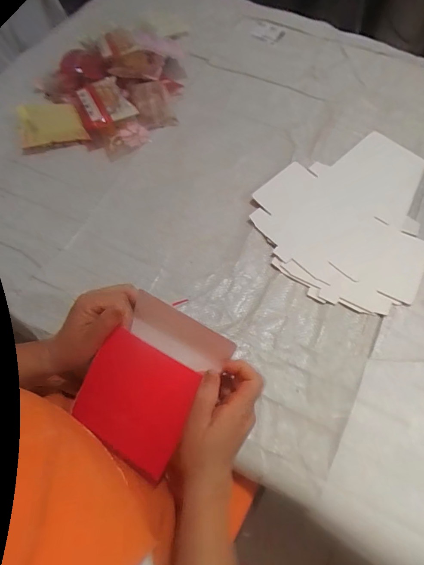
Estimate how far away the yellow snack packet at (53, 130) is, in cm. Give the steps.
Edge pixels: (18, 129), (81, 121)
Real size ≈ 12.4 cm
Size in pixels = √((81 − 18)² + (129 − 121)²) = 64 px
Focal length ≈ 350 px
Depth = focal length × real size ÷ size in pixels = 350 × 12.4 ÷ 64 = 67.8 cm
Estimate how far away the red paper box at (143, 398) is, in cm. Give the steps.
Edge pixels: (190, 317), (112, 452)
Real size ≈ 17.9 cm
Size in pixels = √((190 − 112)² + (452 − 317)²) = 156 px
Depth = focal length × real size ÷ size in pixels = 350 × 17.9 ÷ 156 = 40.2 cm
